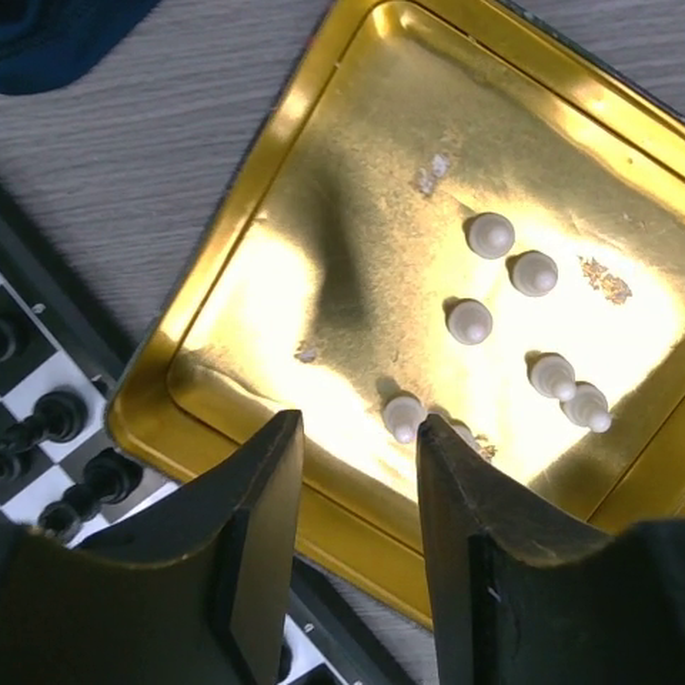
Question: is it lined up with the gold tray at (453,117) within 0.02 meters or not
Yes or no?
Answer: No

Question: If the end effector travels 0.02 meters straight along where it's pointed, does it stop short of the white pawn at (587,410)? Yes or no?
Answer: Yes

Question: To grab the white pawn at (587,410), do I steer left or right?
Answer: Right

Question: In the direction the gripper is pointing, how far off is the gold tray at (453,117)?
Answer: 11.6 centimeters

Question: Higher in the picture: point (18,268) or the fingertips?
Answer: Point (18,268)

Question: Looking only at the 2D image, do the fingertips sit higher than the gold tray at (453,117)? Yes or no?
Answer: No

